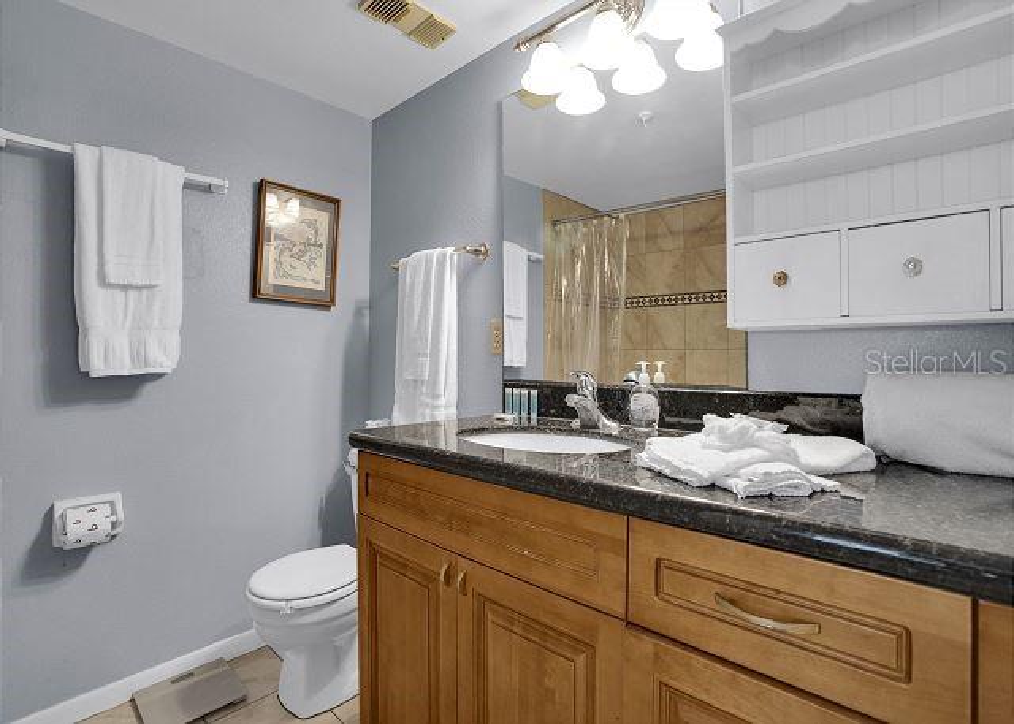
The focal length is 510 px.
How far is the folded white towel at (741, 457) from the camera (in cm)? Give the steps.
Edge pixels: (644, 446), (862, 494)
Physical size ≈ 36.8 cm
Size in the image = sqrt((862 - 644)^2 + (494 - 446)^2) = 223 px
Distance from the camera = focal length * physical size / size in the image = 510 * 36.8 / 223 = 84.2 cm
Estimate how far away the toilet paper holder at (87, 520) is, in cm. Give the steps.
Edge pixels: (51, 527), (123, 516)
Physical size ≈ 23.8 cm
Size in the image = sqrt((123 - 51)^2 + (527 - 516)^2) = 73 px
Distance from the camera = focal length * physical size / size in the image = 510 * 23.8 / 73 = 166.3 cm
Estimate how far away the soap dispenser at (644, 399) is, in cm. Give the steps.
Edge pixels: (644, 361), (644, 434)
Physical size ≈ 19.9 cm
Size in the image = 434 - 361 = 73 px
Distance from the camera = focal length * physical size / size in the image = 510 * 19.9 / 73 = 139.0 cm
